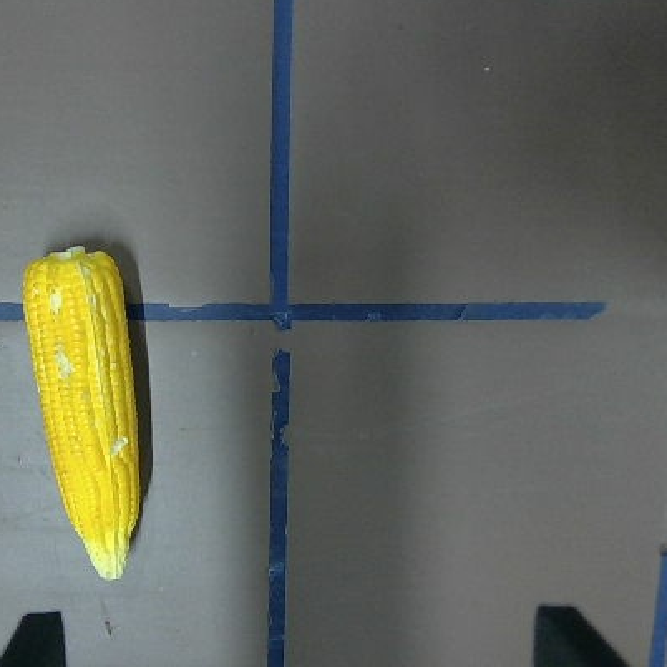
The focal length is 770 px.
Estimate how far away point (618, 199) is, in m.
0.424
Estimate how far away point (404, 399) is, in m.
0.443
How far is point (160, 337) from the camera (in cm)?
43.3
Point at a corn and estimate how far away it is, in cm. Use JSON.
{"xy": [72, 289], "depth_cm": 37.7}
